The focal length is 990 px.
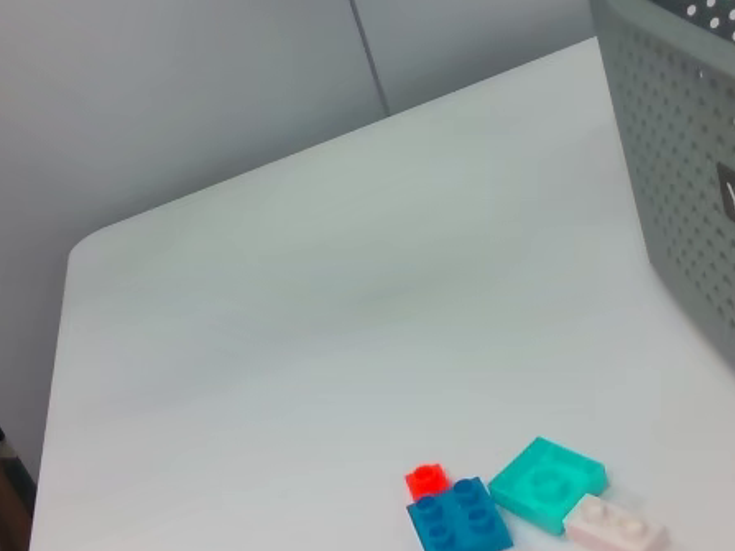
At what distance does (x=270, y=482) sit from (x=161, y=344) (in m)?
0.161

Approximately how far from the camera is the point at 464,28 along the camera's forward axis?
29.69 inches

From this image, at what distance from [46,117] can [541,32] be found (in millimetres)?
379

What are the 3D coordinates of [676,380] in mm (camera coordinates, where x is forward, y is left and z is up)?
(426, -128, -44)

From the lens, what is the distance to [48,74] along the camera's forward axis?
0.707m

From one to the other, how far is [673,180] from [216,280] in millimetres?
318

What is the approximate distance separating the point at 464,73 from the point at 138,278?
300 mm

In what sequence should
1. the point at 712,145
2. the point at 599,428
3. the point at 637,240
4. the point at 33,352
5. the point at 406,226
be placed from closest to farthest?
the point at 712,145
the point at 599,428
the point at 637,240
the point at 406,226
the point at 33,352

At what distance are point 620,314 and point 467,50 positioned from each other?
350 millimetres

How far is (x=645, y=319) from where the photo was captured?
0.464 meters

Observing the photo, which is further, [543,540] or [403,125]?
[403,125]

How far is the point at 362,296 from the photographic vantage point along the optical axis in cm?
55.5

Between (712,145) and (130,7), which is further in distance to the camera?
(130,7)

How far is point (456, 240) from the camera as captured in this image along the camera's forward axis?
22.65 inches

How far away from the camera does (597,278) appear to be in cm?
50.3

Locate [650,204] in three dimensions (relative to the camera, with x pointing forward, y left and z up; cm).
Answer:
(44.0, -12.2, 3.1)

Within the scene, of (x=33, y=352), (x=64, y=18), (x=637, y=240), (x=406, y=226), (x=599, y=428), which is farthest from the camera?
(x=33, y=352)

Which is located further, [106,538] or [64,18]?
[64,18]

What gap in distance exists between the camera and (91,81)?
716mm

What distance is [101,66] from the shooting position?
711 mm

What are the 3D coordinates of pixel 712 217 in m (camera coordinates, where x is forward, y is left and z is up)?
(0.368, -0.124, 0.021)

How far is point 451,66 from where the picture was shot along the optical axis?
0.768 meters

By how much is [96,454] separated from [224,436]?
0.072m
